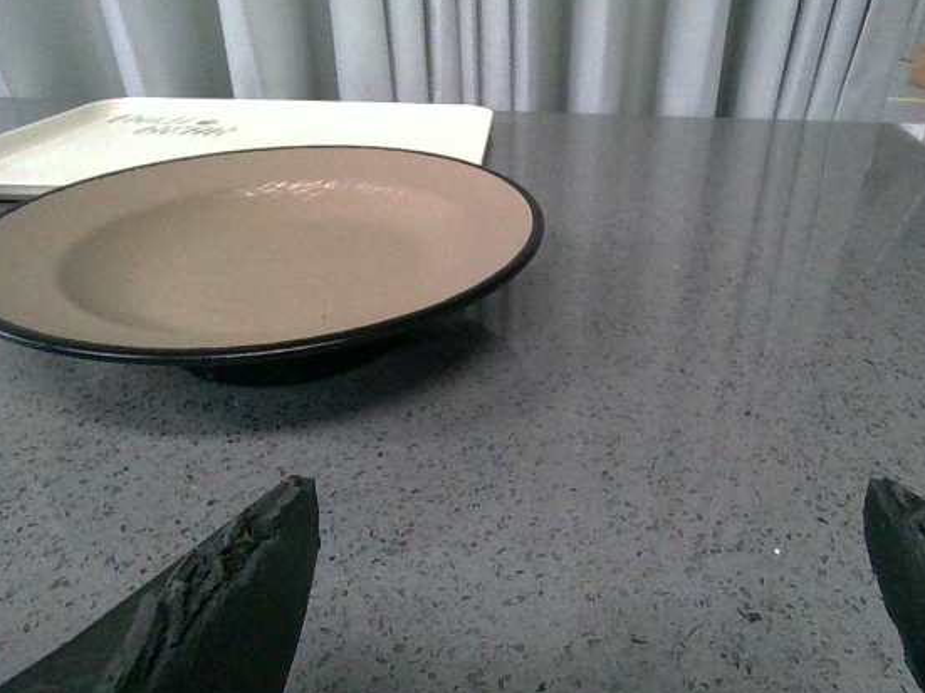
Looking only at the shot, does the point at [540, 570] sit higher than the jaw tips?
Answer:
No.
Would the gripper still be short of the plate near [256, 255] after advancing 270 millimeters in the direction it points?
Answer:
No
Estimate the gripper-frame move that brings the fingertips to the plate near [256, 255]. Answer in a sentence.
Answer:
You'd move 131 millimeters to the left, 47 millimeters down and 210 millimeters forward.
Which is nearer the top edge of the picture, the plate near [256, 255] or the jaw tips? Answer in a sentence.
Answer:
The plate near [256, 255] is closer to the top edge than the jaw tips.
